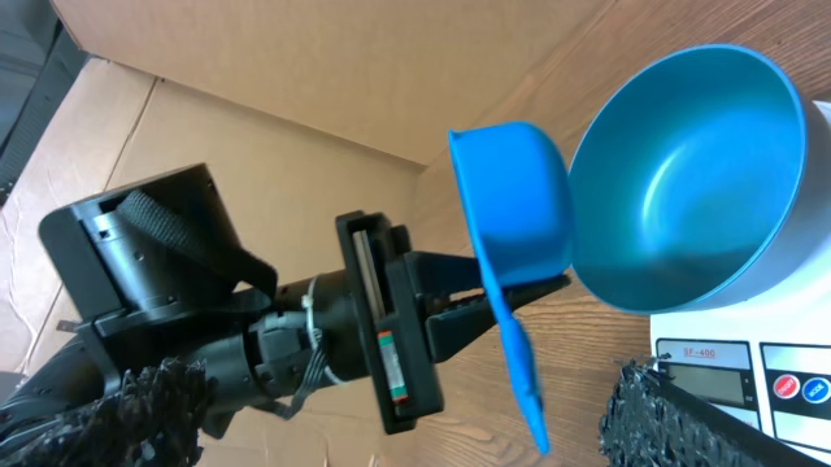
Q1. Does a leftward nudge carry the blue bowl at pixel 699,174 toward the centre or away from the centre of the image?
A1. toward the centre

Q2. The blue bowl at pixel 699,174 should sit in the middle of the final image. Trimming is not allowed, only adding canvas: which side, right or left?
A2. right

